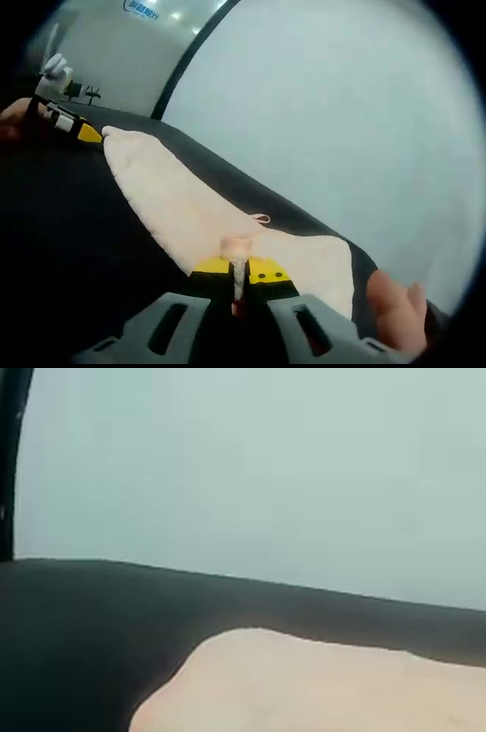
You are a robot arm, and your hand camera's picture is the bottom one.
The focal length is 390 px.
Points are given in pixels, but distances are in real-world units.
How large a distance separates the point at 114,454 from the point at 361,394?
39.0 cm

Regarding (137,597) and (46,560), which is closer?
(137,597)

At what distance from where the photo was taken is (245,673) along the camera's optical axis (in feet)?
0.64

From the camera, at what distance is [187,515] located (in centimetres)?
58.5

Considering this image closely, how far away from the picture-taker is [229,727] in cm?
14.7

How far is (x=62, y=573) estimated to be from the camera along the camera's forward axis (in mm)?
484

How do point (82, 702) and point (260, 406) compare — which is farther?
point (260, 406)

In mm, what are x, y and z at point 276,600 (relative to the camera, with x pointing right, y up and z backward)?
(39, -59, -445)

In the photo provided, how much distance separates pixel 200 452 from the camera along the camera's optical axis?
1.876 ft

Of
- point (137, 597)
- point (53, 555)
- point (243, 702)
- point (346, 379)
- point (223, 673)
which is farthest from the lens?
point (53, 555)

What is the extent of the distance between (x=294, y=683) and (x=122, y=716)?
8.7 centimetres

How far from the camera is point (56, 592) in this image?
0.38 m

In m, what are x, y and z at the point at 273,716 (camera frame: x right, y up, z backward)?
(0.012, -0.070, -0.151)

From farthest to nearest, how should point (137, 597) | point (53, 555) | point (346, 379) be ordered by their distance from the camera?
point (53, 555)
point (346, 379)
point (137, 597)

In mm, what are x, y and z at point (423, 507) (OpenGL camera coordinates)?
(275, 73, -549)

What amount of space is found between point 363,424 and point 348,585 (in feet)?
0.82

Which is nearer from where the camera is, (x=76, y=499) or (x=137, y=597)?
(x=137, y=597)

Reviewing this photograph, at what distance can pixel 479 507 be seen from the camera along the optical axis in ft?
1.76

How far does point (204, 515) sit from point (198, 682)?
0.42 metres

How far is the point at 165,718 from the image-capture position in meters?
0.15

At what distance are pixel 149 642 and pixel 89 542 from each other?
40.0cm

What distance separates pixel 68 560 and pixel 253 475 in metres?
0.32

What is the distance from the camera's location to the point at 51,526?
0.61 meters
